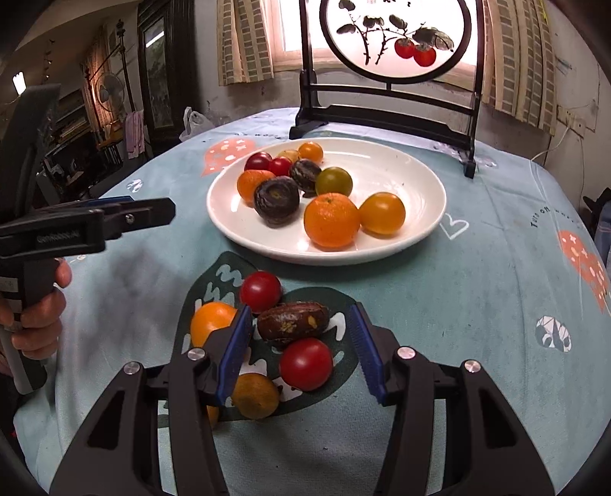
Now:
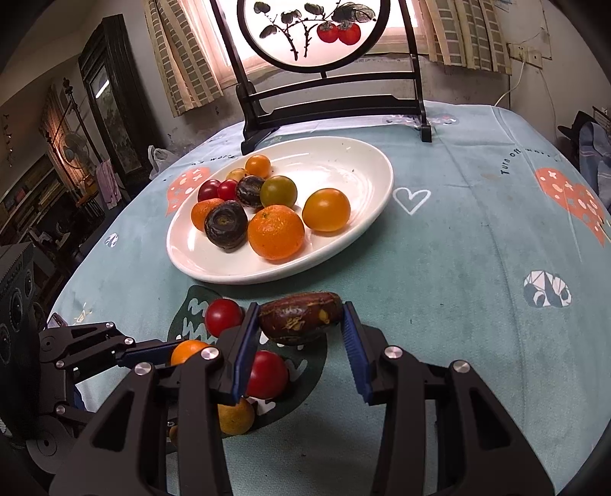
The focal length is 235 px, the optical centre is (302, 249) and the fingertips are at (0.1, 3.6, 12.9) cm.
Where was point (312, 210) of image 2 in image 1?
[370, 209]
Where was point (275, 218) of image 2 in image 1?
[339, 205]
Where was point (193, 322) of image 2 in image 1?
[220, 289]
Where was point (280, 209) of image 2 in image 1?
[344, 199]
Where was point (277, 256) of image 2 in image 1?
[329, 243]
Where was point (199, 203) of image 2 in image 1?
[249, 171]
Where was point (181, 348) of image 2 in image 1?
[206, 311]
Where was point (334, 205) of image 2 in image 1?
[393, 210]
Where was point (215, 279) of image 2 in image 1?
[261, 249]
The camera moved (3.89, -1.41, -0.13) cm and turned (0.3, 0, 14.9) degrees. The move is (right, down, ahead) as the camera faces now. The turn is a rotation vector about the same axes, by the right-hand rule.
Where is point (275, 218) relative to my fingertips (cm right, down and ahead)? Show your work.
Match in image 1: (339, 205)
Lens distortion: small
With the camera's turn undone = (339, 205) rotated by (-0.3, 0, -14.9) degrees = (327, 198)
Disparity in x = 327 - 275 = 52 px
Pixels from centre = 327 - 302 = 25 px
Depth = (focal length * move right - pixels from centre * move ahead) / disparity = (235 * 3.89 - 25 * (-0.13)) / 52 = (914.15 - (-3.25)) / 52 = 917.4 / 52 = 17.6 cm
Right of the camera = (x - centre x) * depth / focal length = (275 - 302) * 17.6 / 235 = -2.0 cm
Down from the camera = (y - centre y) * depth / focal length = (218 - 249) * 17.6 / 235 = -2.3 cm
Offset = (right, down, depth) - fingertips = (-2.0, -2.3, 17.6) - (0.1, 3.6, 12.9) = (-2.1, -5.9, 4.7) cm
Between the fingers? no
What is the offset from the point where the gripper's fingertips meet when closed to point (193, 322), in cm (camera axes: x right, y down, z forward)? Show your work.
Match in image 1: (220, 289)
Lens distortion: too large to triangulate
Estimated depth ≈ 18.0 cm
Right of the camera ≈ -9.4 cm
Down from the camera ≈ 6.3 cm
Offset = (right, down, depth) - fingertips = (-9.4, 6.3, 18.0) - (0.1, 3.6, 12.9) = (-9.5, 2.7, 5.1) cm
Between the fingers? no
